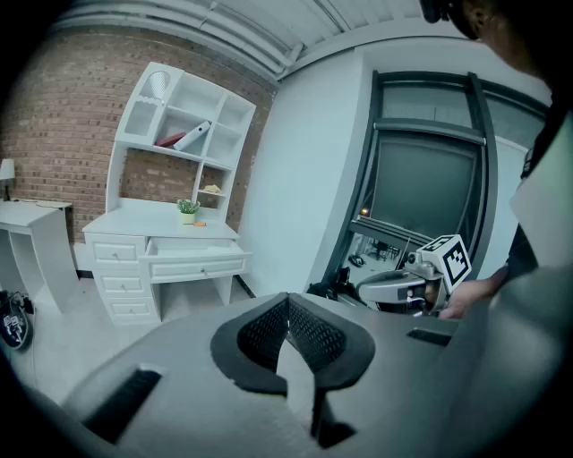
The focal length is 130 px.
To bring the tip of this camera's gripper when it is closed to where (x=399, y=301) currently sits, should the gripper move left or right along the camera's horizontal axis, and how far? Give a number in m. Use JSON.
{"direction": "right", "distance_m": 0.160}

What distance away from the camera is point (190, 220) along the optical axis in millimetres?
901

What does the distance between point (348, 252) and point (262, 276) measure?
33.40 inches

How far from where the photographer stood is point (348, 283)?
45.41 inches

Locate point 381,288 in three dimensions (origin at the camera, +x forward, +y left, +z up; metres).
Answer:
(0.165, -0.140, -0.092)

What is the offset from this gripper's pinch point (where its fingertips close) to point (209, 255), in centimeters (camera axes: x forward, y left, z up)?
(52.8, 40.7, -9.9)

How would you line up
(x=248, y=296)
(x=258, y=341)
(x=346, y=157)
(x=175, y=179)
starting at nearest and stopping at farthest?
(x=258, y=341)
(x=346, y=157)
(x=175, y=179)
(x=248, y=296)

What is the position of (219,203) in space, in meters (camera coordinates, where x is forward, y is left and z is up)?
(1.309, 0.697, 0.235)

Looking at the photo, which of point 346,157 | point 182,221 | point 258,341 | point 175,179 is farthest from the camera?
point 175,179

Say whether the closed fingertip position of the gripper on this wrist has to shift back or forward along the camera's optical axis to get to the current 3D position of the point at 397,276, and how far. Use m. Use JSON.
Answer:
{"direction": "forward", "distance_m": 0.076}

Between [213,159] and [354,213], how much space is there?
1.209 meters

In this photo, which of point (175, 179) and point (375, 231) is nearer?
point (375, 231)

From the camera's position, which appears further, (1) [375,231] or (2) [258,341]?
(1) [375,231]

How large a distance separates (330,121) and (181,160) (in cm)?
135.0

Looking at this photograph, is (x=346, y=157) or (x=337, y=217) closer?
(x=346, y=157)

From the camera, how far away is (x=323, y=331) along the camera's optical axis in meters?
0.062

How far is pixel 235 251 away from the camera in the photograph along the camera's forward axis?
924 millimetres

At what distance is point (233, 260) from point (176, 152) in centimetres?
91.3

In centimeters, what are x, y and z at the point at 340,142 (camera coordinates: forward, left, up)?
(77.6, -35.3, 55.1)

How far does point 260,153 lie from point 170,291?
178.5 cm

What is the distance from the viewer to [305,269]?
0.923 metres

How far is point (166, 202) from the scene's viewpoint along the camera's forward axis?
1035mm

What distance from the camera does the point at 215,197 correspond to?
1370 millimetres

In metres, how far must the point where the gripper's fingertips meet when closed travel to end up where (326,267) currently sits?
1.035

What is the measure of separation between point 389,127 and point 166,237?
171.0 centimetres

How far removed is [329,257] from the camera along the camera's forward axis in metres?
1.017

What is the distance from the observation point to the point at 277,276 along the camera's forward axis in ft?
3.672
